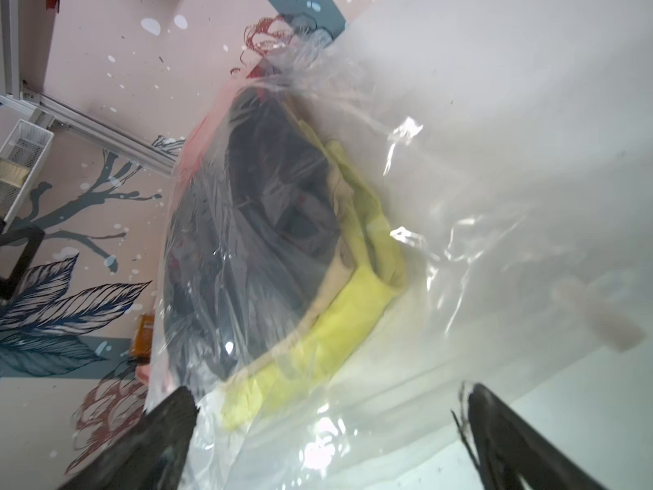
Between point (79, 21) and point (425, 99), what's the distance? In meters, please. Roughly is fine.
0.67 meters.

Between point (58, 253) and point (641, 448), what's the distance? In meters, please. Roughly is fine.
0.92 meters.

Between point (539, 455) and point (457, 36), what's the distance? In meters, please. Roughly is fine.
0.35 meters.

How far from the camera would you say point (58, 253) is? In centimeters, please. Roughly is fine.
63 centimeters.

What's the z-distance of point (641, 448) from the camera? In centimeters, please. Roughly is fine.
13 centimeters.

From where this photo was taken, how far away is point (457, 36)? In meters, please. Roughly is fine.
0.29 meters.

